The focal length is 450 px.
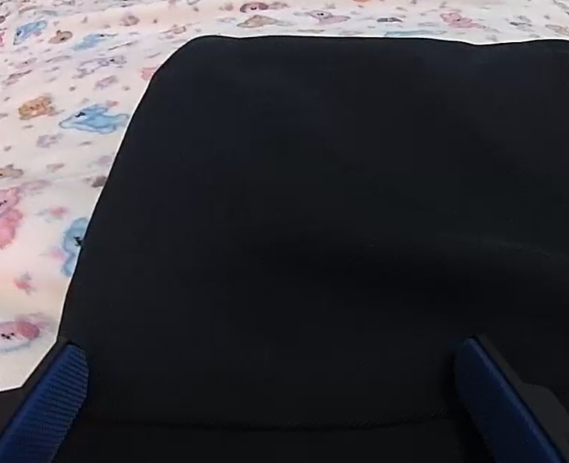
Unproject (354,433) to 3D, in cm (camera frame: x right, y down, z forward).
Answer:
(1.7, 4.8, 9.9)

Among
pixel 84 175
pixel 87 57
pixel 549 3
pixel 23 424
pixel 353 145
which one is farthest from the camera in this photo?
pixel 549 3

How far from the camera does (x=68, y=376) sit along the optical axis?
0.094 metres

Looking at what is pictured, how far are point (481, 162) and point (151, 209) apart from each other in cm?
11.9

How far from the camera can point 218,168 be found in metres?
0.156

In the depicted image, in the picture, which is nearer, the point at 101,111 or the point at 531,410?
the point at 531,410

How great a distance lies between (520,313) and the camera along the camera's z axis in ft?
0.374

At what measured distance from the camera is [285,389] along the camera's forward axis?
0.342ft

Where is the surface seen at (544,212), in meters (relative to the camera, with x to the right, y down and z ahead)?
(0.089, -0.006, 0.135)

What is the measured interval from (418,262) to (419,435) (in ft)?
0.163

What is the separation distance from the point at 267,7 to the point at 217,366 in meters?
0.402

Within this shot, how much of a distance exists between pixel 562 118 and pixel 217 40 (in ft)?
0.585

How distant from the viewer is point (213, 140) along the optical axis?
0.547 feet

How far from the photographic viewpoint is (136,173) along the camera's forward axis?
0.162m

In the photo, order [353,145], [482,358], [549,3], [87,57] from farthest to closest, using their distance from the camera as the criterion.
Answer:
1. [549,3]
2. [87,57]
3. [353,145]
4. [482,358]

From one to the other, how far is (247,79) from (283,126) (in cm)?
4.0

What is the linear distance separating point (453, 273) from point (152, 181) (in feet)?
0.351

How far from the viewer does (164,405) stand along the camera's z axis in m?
0.103

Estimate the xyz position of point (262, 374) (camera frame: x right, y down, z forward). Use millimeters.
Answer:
(-5, 35, 107)

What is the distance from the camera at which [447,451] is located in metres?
0.093

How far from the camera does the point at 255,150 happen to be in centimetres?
16.0

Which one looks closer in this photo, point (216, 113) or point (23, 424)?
point (23, 424)

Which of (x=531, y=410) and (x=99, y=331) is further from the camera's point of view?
(x=99, y=331)
